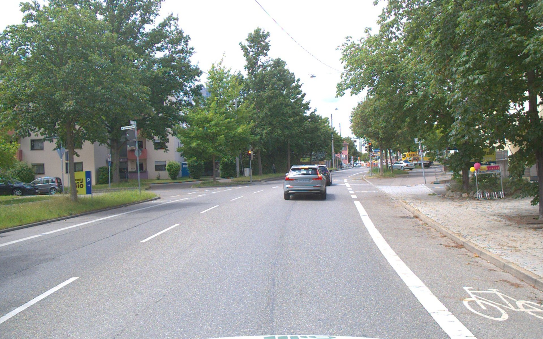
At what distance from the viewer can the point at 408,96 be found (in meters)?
19.4

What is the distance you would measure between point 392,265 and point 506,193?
45.1 feet

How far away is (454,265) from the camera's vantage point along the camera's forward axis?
23.5 feet

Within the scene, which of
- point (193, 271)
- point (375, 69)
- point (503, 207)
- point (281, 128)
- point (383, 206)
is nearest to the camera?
point (193, 271)

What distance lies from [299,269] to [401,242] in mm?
3185

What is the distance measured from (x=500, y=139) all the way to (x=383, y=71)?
28.1 ft

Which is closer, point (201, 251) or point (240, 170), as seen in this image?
point (201, 251)

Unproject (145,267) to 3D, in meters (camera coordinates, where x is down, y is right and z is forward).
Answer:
(1.46, -1.99, 6.97)

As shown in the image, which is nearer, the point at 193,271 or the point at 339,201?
the point at 193,271

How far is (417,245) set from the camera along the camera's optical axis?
8949 mm

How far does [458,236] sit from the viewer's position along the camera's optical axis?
972cm

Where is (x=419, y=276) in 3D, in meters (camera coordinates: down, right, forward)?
(1.46, 2.01, 6.40)

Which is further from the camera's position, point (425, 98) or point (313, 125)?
point (313, 125)

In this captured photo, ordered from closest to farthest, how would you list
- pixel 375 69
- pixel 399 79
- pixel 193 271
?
pixel 193 271, pixel 375 69, pixel 399 79

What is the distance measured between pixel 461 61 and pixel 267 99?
1713 inches

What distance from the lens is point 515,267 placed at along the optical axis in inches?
268

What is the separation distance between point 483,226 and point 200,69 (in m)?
43.4

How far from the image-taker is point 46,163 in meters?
52.7

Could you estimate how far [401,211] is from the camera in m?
15.4

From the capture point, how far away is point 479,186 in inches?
782

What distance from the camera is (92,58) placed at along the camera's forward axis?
61.7 feet

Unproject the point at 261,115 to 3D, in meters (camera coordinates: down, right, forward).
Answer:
(-5.65, -1.69, 52.66)

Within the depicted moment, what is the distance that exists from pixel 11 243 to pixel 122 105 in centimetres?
993
